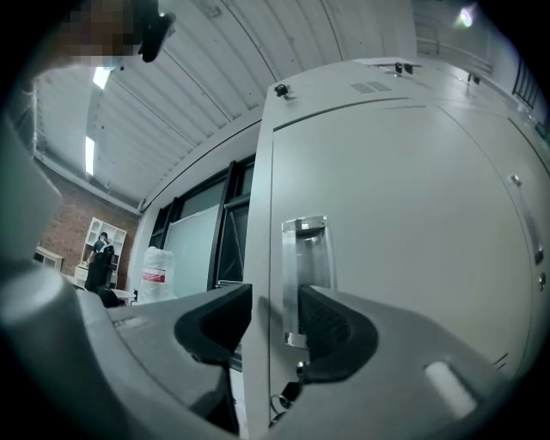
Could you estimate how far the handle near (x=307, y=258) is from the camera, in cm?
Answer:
~11.6 cm.
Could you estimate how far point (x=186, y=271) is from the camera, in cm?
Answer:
~143.5 cm.
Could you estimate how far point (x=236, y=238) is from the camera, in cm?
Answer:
~134.2 cm.
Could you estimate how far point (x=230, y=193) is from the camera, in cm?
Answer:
~147.0 cm.
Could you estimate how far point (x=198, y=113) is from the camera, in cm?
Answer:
~123.5 cm.
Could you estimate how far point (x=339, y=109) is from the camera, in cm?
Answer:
~15.5 cm.
